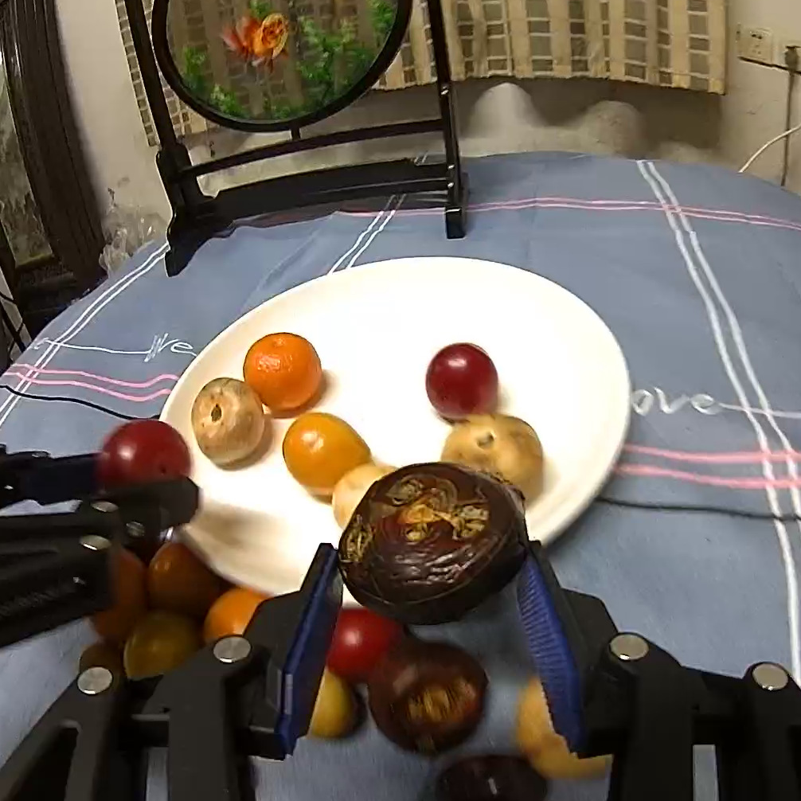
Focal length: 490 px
Input: Determine the physical width of the dark brown wrinkled fruit.
Output: 4.1 cm
Input: What's the distance from my viewpoint to the black stand?
Output: 35.7 cm
